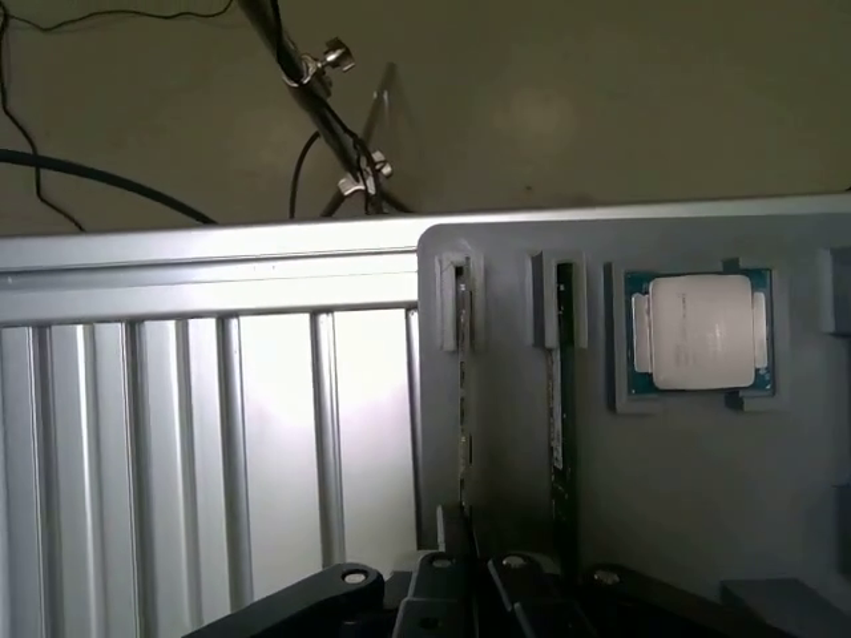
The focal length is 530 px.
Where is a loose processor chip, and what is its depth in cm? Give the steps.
Location: (701, 331)
Endpoints: (627, 334), (771, 330)
Size in the image = sqrt((771 - 627)^2 + (334 - 330)^2) = 144 px
Real size: about 5.3 cm
Depth = focal length * real size / size in the image = 530 * 5.3 / 144 = 19.5 cm
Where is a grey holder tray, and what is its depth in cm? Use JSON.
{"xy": [664, 480], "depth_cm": 20.5}
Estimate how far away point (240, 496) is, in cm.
21.9
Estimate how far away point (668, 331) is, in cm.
19.2
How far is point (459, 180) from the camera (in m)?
1.077
